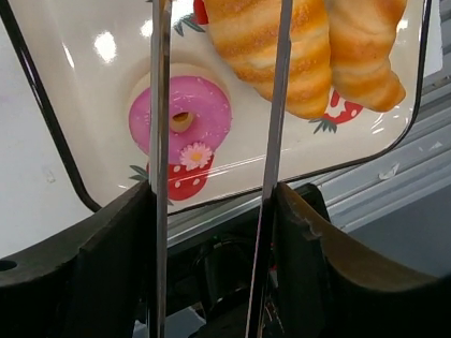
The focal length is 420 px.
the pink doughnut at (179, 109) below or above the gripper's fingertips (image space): above
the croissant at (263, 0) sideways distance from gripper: 0.023 meters to the right
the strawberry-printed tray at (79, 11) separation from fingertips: 0.160 meters
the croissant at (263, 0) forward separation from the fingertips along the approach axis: 0.117 meters
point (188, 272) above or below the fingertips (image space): below
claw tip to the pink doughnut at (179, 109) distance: 0.120 meters
